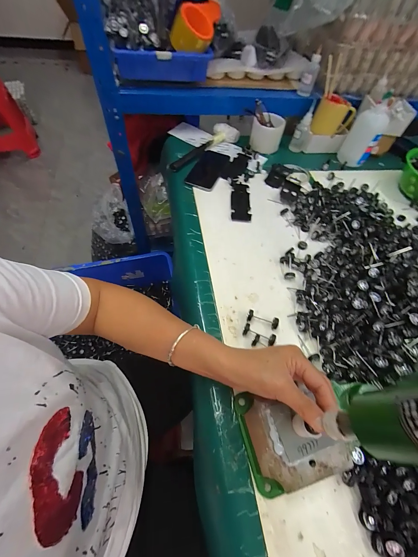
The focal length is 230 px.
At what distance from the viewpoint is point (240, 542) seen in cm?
26.7

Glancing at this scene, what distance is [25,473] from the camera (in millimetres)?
179

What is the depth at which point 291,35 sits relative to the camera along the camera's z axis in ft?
2.099

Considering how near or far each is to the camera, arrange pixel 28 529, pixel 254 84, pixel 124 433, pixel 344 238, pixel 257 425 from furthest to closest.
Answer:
pixel 254 84 → pixel 344 238 → pixel 124 433 → pixel 257 425 → pixel 28 529

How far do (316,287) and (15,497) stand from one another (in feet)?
1.482

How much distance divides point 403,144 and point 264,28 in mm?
619

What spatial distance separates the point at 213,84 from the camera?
27.44 inches

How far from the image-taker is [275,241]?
0.515 metres

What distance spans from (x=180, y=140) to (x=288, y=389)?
713mm

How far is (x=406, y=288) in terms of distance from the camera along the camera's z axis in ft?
1.297

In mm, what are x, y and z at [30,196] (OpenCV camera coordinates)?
(-1283, -590, 1689)

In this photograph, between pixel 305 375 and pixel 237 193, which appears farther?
pixel 237 193

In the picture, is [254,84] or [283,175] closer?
[283,175]

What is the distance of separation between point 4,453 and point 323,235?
0.583 metres

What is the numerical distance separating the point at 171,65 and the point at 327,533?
36.09 inches

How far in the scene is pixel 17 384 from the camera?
7.67 inches

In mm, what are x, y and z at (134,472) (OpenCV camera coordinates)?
(-120, 312, 376)

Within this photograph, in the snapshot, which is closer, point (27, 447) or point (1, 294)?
point (27, 447)

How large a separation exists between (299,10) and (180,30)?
31.0cm

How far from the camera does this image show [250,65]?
2.250 feet

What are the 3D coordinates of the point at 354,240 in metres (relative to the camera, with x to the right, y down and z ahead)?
(0.309, -0.081, 0.498)

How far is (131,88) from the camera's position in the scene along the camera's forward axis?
61.1 centimetres

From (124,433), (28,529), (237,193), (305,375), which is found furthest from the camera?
(237,193)
